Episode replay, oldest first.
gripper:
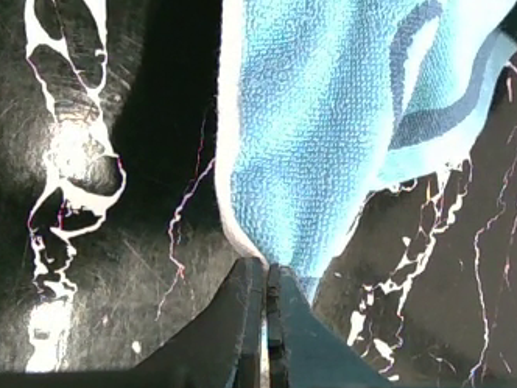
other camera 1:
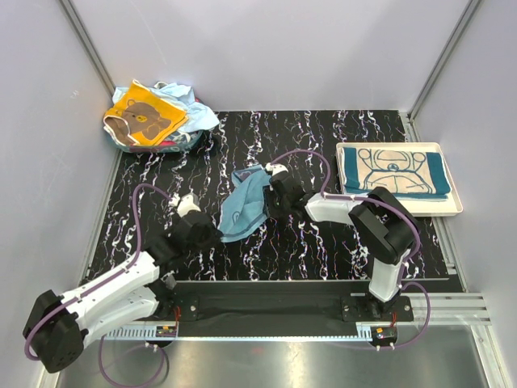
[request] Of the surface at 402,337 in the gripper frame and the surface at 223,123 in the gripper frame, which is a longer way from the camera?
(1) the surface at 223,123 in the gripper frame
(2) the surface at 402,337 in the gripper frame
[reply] (2)
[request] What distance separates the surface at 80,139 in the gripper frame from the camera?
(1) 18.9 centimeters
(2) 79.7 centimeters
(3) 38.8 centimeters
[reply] (1)
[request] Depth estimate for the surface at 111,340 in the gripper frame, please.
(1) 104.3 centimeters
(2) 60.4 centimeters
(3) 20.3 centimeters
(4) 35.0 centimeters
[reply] (3)
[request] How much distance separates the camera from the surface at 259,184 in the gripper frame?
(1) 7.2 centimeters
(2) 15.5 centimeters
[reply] (2)
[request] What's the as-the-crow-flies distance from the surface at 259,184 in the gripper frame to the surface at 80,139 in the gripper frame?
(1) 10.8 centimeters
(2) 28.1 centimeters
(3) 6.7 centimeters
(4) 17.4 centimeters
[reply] (3)
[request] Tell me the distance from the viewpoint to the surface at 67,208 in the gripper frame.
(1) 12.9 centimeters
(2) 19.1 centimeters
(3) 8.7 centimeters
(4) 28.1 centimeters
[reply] (2)
